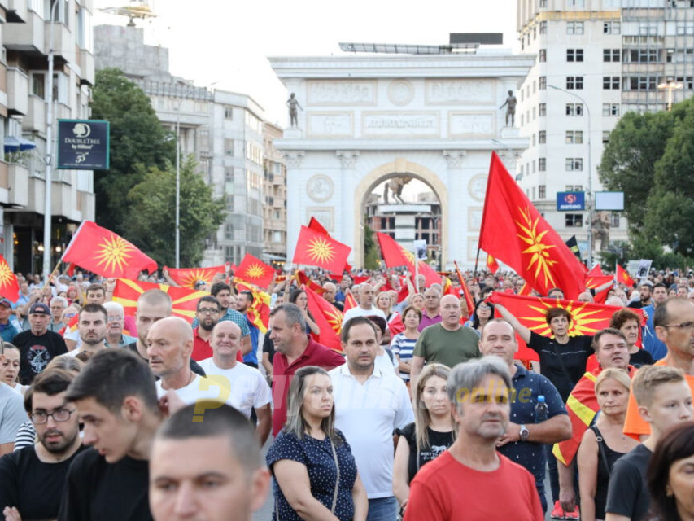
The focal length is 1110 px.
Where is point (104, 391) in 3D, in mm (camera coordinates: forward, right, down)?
(3751, -818, 441)

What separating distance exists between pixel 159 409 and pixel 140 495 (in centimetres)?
30

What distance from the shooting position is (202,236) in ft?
176

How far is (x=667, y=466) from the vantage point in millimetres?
3878

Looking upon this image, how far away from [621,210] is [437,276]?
145 ft

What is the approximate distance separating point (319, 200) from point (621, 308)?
53.0 m

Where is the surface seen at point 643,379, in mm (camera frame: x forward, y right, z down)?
(4894, 1316, 528)

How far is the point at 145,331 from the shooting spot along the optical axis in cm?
829

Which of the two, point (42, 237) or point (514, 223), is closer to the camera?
point (514, 223)

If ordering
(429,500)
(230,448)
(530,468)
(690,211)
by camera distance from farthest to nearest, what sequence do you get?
(690,211) → (530,468) → (429,500) → (230,448)

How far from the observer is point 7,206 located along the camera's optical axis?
34.3 m

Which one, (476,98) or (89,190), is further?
(476,98)

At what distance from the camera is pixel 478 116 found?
61.3 m

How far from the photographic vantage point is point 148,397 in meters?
3.81

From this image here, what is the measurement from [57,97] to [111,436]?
120 ft

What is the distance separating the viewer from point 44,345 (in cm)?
1011

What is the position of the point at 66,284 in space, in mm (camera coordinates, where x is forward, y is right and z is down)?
(24253, -6123, 524)

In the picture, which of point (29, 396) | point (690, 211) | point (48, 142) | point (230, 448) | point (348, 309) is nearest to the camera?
point (230, 448)

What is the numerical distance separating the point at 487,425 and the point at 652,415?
2.96 feet

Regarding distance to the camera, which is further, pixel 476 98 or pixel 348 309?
pixel 476 98

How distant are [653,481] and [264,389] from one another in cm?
401

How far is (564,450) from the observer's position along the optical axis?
23.5 ft

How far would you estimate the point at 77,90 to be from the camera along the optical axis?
41727mm
